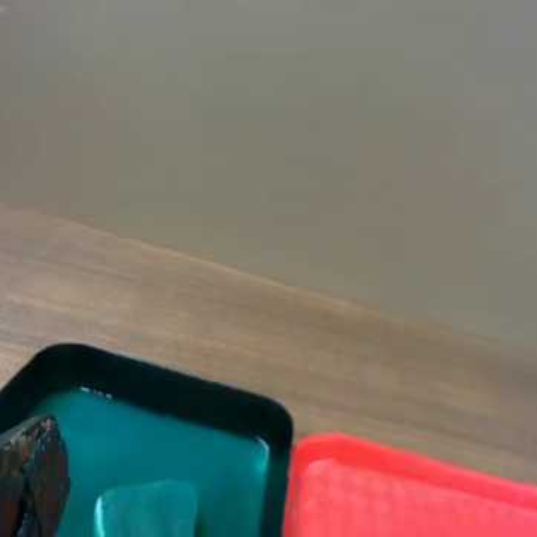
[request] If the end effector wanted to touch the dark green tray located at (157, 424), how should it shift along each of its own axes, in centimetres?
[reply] 11.2 centimetres left, then 18.5 centimetres down, then 19.7 centimetres forward
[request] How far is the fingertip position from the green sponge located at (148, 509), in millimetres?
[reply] around 213 millimetres
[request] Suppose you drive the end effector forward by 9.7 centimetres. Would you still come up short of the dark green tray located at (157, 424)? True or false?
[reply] true
